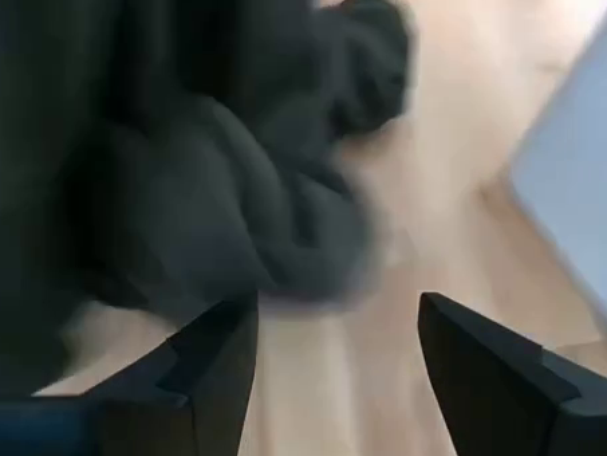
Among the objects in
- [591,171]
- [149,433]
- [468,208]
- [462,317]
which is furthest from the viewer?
[468,208]

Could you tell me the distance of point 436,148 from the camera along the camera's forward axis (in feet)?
1.104

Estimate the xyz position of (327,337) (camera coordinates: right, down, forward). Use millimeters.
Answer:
(15, 70, 277)

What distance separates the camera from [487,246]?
1.003 feet

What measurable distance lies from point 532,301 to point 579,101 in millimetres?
131

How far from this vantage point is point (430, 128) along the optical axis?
34.4cm

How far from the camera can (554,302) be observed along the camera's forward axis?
291 mm

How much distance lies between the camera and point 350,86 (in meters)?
0.298

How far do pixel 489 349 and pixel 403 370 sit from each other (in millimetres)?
210

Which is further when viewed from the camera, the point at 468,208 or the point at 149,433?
the point at 468,208

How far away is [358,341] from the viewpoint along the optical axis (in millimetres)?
277

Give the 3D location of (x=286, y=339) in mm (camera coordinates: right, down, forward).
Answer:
(-11, 71, 276)

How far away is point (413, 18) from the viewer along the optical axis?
15.28 inches

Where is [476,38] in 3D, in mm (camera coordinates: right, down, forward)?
(152, -167, 382)

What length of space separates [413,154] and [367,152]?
1.38 inches

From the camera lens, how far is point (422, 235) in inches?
12.10

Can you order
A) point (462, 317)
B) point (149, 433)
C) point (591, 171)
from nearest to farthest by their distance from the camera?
1. point (149, 433)
2. point (462, 317)
3. point (591, 171)

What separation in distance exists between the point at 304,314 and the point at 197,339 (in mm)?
211

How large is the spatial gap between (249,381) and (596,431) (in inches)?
2.51

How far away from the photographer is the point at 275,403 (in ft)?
0.855

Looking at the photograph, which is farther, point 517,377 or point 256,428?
point 256,428

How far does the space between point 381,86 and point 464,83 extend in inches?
4.08

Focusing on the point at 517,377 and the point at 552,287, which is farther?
the point at 552,287
